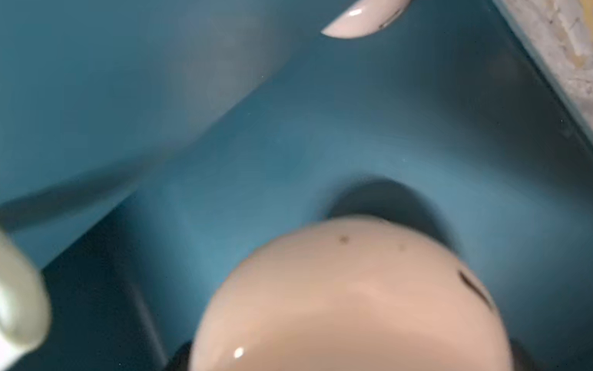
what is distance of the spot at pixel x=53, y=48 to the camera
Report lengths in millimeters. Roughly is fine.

64

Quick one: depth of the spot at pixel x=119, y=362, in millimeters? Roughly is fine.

217

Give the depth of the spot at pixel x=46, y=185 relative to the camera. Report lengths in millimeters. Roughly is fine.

97

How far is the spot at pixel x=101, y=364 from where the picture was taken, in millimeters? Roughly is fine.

211

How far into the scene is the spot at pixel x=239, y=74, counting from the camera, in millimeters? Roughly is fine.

94

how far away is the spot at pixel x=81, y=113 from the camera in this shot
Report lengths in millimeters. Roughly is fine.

81

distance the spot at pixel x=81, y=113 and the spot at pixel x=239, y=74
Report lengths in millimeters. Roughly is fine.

26

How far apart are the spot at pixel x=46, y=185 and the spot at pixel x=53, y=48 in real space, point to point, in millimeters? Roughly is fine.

39

